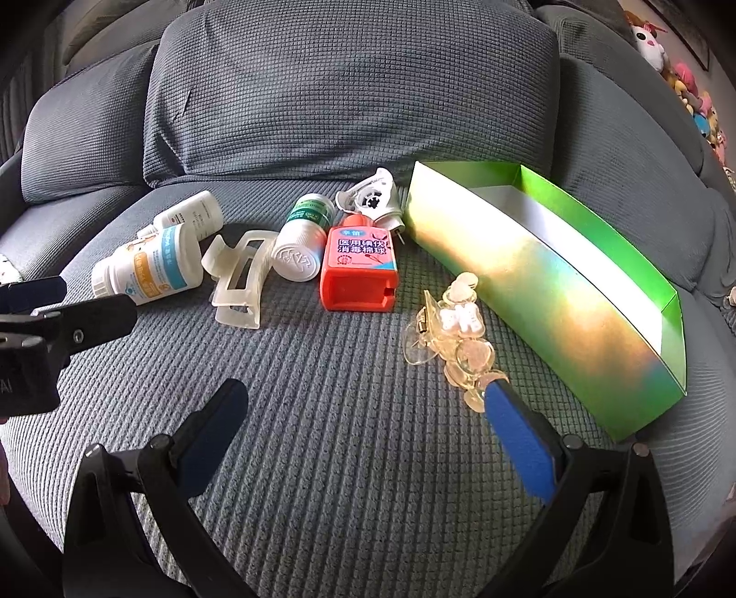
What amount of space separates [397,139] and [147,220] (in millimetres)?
327

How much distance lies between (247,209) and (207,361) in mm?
192

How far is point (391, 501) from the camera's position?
106 mm

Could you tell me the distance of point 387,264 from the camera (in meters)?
0.17

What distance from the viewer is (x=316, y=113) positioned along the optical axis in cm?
27.4

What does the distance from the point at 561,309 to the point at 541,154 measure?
0.931 ft

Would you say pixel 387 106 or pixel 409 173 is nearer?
pixel 387 106

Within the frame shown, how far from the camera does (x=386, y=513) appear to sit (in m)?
0.10

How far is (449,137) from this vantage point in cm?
28.1

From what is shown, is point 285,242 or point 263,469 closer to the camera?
point 263,469

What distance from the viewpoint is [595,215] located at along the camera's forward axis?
23.2cm

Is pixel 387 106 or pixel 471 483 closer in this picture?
pixel 471 483

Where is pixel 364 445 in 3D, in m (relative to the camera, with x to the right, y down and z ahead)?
(-0.003, 0.071, 0.125)

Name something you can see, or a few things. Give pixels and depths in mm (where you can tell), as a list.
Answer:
- clear beaded hair clip (456, 341)
- green open box (552, 276): 142 mm
- smaller white bottle (191, 221)
- green-labelled bottle (304, 244): 180 mm
- red box (361, 272): 164 mm
- big white pill bottle (147, 269): 148 mm

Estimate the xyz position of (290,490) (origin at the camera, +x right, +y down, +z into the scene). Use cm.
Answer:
(-3.7, 8.7, 10.5)

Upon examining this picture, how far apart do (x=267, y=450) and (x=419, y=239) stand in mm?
190

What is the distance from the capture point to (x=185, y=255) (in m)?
0.16

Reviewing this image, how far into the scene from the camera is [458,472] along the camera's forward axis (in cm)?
11.7
